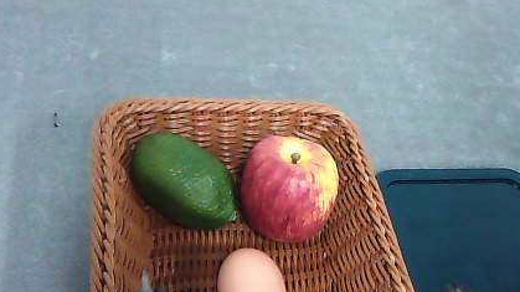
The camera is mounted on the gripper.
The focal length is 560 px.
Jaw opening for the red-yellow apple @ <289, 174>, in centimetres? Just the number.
6.7

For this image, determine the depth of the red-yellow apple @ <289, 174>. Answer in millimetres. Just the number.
380

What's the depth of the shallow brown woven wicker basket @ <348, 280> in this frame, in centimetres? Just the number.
40.6

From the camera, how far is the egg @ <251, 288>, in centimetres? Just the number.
35.7

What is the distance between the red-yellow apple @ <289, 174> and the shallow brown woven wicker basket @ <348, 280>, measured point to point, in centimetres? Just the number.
9.1

